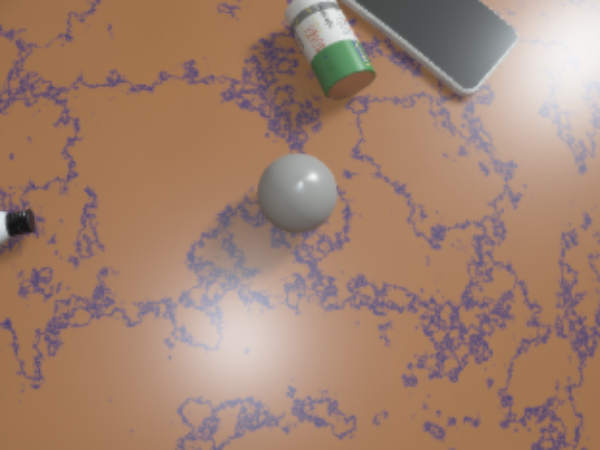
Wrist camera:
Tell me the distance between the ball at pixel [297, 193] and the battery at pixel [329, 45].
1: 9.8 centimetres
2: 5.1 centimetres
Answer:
1
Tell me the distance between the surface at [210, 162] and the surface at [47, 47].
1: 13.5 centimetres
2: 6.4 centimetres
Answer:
1
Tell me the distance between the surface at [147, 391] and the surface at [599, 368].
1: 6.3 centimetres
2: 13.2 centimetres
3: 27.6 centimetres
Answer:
3
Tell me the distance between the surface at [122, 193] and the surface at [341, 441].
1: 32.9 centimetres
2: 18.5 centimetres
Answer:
2
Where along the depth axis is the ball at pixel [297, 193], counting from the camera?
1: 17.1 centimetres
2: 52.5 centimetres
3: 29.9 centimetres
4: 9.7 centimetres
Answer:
3
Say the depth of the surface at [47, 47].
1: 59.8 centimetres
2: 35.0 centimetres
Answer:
2
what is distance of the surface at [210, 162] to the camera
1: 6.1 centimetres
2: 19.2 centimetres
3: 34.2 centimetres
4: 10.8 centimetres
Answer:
3
